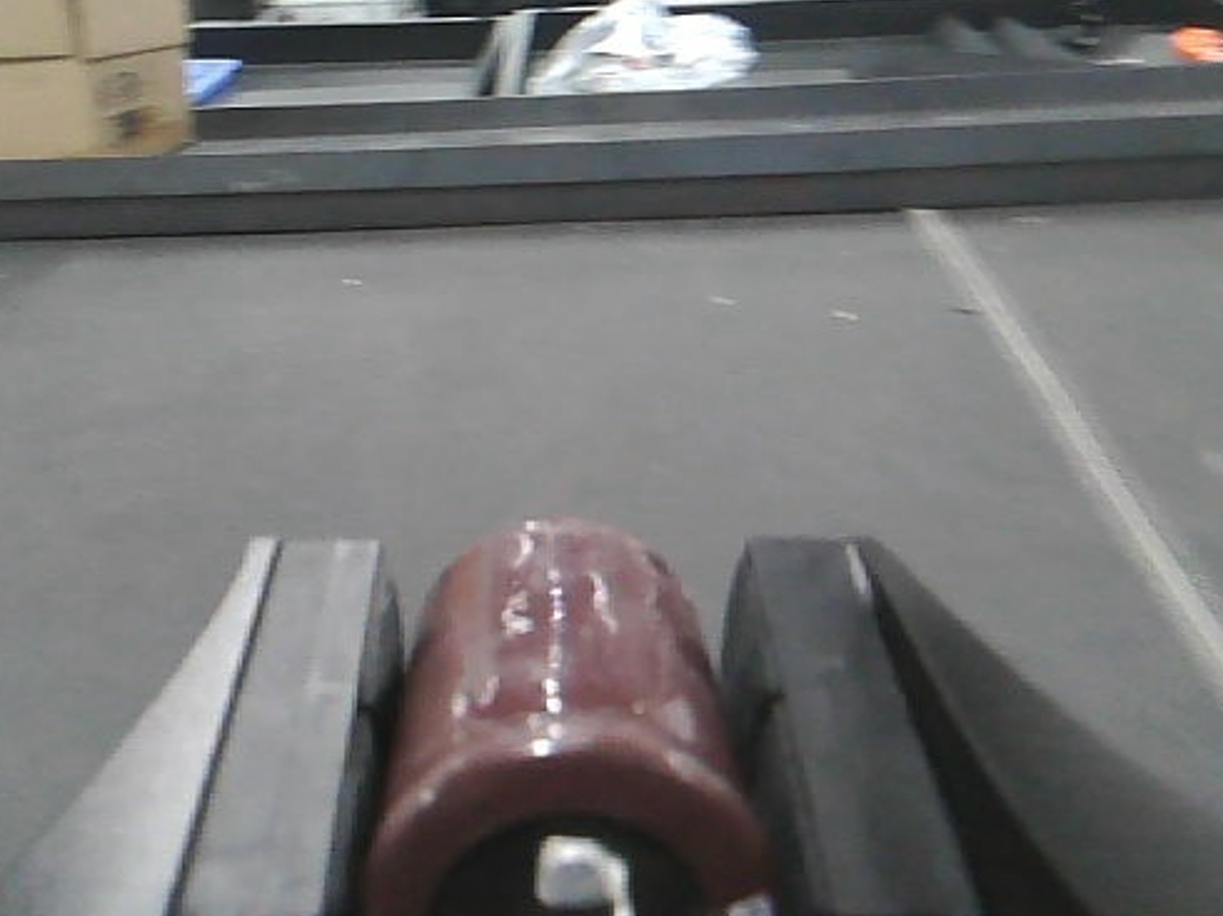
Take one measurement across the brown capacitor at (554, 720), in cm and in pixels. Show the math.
True size ≈ 2.5 cm
Edge pixels: (398, 733), (719, 708)
Apparent size = √((719 - 398)² + (733 - 708)²) = 322 px
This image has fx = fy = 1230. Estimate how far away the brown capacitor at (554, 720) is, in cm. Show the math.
Distance = focal length · true size / apparent size = 1230 · 2.5 / 322 = 9.5 cm
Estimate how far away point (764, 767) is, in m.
0.090
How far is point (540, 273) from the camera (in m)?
0.974
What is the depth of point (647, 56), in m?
1.605
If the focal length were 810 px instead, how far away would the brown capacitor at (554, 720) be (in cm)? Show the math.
Distance = focal length · true size / apparent size = 810 · 2.5 / 322 = 6.3 cm
